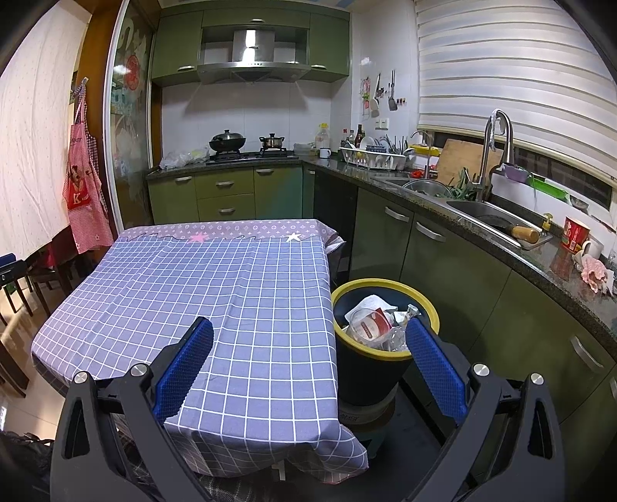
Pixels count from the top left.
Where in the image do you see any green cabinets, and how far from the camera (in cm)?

(462, 278), 57.8 cm

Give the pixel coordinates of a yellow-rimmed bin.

(385, 370)

